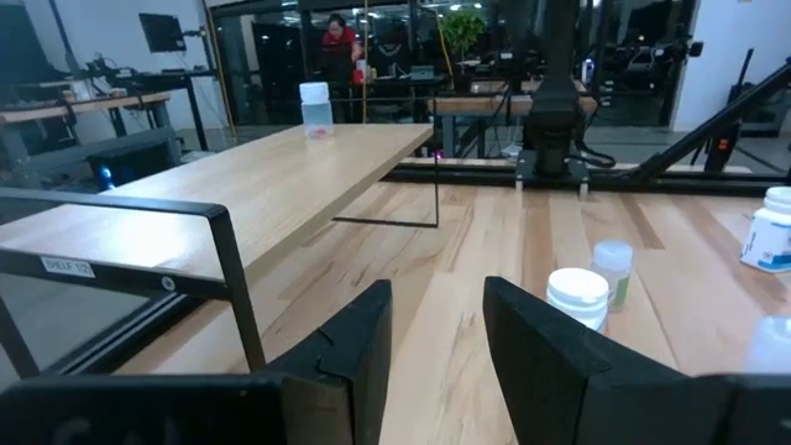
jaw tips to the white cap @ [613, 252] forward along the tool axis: 25 cm
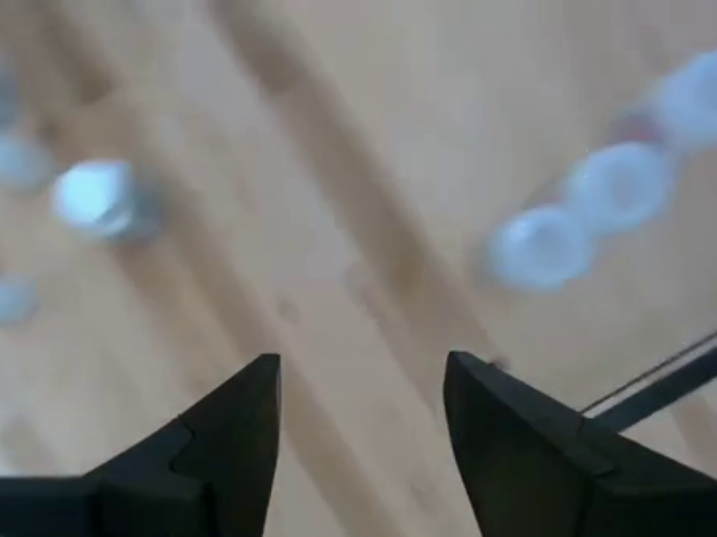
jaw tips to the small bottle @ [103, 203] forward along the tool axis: 24 cm
